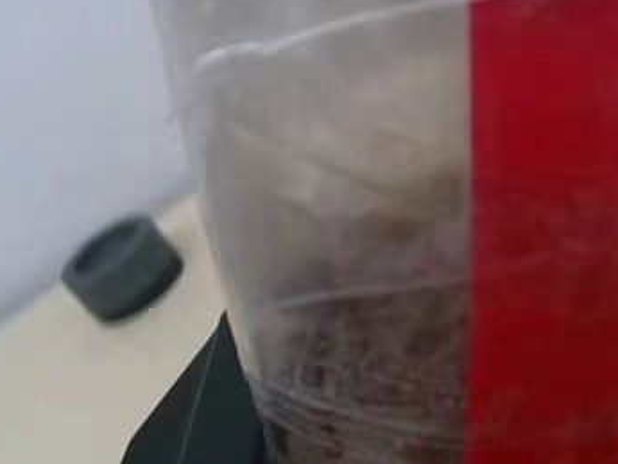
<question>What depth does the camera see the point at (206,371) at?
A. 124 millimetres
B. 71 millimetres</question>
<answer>B.</answer>
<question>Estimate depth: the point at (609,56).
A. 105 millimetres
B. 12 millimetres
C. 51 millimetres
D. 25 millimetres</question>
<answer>C.</answer>
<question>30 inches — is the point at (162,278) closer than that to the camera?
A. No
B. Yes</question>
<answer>B.</answer>
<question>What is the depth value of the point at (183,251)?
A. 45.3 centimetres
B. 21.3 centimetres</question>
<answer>A.</answer>
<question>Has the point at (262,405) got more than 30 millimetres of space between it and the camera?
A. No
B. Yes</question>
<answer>B.</answer>
